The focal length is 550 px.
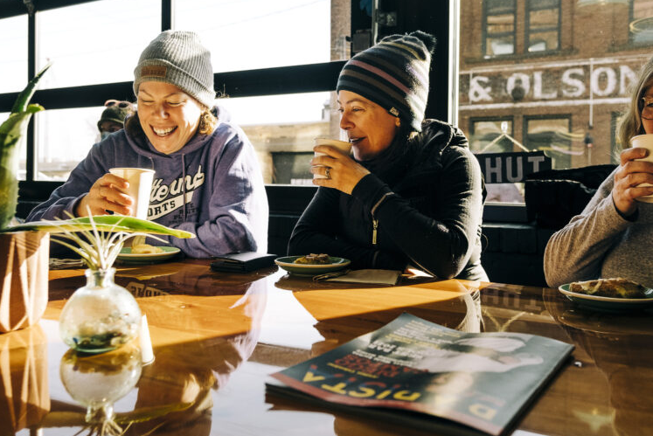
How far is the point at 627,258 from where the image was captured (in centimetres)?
128

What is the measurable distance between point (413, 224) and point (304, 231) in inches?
17.0

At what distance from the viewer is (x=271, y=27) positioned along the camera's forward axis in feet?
10.5

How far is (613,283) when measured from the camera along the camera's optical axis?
98cm

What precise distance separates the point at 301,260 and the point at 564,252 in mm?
659

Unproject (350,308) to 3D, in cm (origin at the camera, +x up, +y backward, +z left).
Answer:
(-17, -102, -4)

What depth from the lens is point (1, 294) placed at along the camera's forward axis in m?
0.87

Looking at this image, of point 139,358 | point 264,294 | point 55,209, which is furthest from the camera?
point 55,209

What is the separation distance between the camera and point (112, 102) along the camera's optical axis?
3167mm

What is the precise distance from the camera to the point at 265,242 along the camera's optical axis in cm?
196

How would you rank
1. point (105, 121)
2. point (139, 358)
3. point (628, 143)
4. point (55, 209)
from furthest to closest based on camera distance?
1. point (105, 121)
2. point (55, 209)
3. point (628, 143)
4. point (139, 358)

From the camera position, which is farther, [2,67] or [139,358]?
[2,67]

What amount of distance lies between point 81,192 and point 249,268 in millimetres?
949

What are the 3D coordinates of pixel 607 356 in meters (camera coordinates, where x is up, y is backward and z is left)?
(-0.19, -0.73, -0.38)

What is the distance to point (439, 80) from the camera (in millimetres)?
2600

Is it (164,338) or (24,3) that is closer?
(164,338)

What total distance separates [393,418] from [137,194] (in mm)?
909

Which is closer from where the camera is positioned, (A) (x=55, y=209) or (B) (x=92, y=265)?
(B) (x=92, y=265)

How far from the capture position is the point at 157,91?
2.00 metres

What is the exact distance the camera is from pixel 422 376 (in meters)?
0.63

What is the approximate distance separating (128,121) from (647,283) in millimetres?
1837

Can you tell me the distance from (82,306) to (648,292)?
95cm

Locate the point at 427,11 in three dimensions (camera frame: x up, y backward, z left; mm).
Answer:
(1006, -2614, -490)
